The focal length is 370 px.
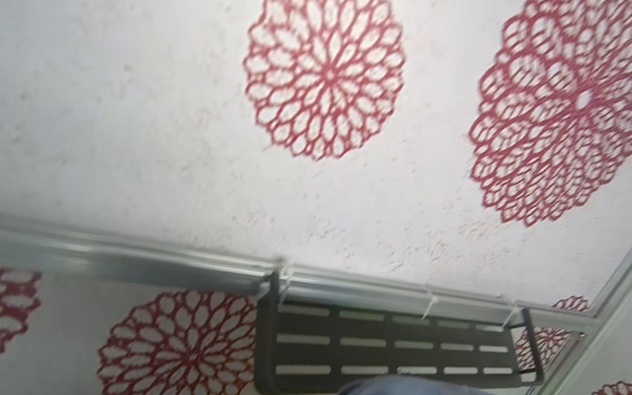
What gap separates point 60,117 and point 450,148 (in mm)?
401

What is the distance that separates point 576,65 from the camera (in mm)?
469

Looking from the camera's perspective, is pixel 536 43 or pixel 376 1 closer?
pixel 376 1

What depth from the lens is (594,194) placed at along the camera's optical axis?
60.1cm

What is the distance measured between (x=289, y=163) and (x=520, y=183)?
35.4 cm

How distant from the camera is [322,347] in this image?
0.43m

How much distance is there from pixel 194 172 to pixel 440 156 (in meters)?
0.29

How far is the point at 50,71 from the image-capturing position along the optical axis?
0.30 m

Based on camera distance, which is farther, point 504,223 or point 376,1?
point 504,223

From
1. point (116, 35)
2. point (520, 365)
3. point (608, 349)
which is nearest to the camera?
point (116, 35)

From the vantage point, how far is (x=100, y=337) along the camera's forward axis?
411mm

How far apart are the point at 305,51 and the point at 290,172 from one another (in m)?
0.11

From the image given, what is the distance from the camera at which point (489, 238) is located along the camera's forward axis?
0.56m

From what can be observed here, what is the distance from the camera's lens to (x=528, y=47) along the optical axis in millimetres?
435

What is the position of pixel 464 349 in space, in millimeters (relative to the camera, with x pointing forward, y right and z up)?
(551, 232, -223)

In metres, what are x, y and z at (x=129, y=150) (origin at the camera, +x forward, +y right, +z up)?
(0.344, -0.164, 0.038)

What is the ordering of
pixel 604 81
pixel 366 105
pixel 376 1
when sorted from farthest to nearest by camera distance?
pixel 604 81 > pixel 366 105 > pixel 376 1

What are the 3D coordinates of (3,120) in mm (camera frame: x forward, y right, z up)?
(307, -241, 55)

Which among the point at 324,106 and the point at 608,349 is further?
the point at 608,349

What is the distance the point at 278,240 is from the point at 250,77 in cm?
17.2

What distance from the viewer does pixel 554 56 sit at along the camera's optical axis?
45.2 centimetres

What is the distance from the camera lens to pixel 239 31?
334 millimetres

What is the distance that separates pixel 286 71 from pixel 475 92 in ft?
0.75
